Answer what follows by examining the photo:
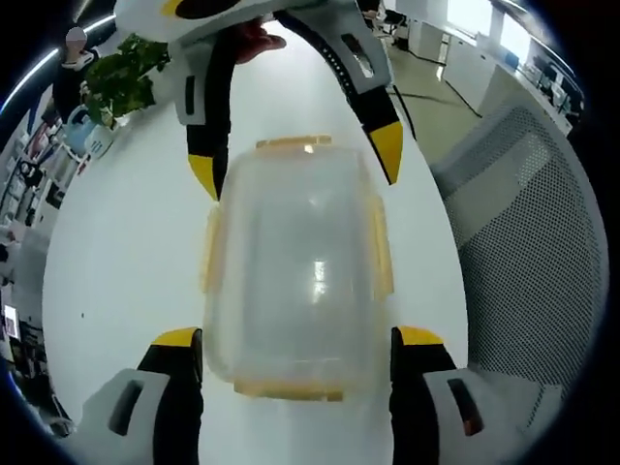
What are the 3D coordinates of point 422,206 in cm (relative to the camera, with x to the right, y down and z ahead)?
(12.7, -3.1, 19.5)

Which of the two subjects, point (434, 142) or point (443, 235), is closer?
point (443, 235)

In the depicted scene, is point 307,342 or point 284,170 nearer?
point 307,342

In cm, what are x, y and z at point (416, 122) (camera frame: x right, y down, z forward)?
(92.8, -94.3, 134.7)

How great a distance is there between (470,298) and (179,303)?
13.16 inches

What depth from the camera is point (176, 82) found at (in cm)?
7.6

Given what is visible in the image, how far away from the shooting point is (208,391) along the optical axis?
0.474ft

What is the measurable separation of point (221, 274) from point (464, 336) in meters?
0.251

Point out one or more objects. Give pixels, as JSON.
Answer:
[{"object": "clear plastic food container", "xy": [295, 266]}, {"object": "white worktop", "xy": [116, 262]}]

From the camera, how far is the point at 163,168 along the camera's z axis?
0.899ft

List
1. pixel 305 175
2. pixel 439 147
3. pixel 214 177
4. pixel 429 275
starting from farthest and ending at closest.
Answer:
pixel 439 147 → pixel 305 175 → pixel 429 275 → pixel 214 177

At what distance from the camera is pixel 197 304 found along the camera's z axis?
18.1 cm

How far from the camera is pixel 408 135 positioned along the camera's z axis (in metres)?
0.238

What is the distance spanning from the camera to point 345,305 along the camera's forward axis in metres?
0.169

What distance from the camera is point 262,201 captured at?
0.711 feet

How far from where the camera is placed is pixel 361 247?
0.186 m

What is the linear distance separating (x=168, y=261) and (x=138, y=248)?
0.248 feet

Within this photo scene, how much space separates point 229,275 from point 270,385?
0.113 meters
